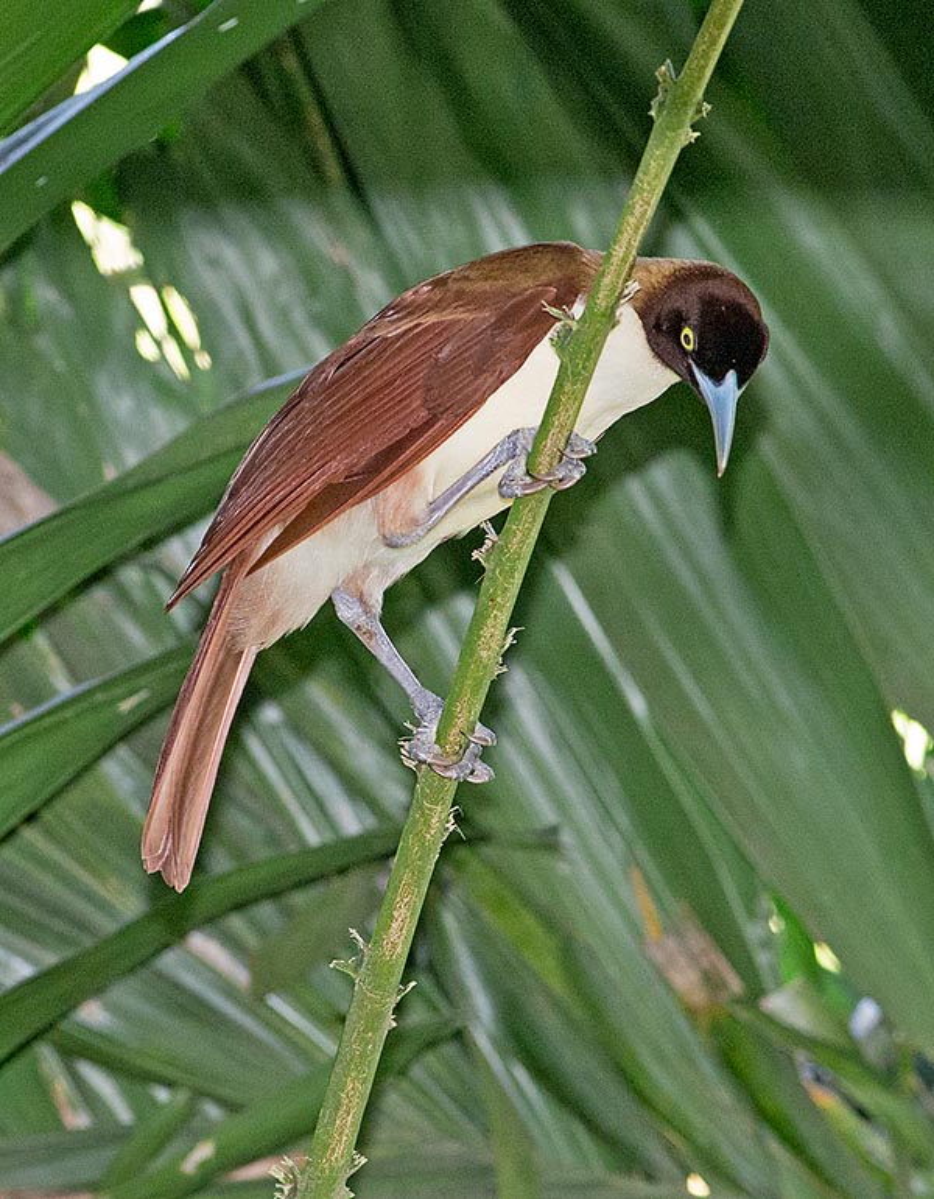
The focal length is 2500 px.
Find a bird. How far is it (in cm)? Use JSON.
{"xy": [422, 475], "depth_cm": 86.1}
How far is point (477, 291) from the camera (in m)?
0.81
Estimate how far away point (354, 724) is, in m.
0.88
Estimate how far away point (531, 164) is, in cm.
77.3
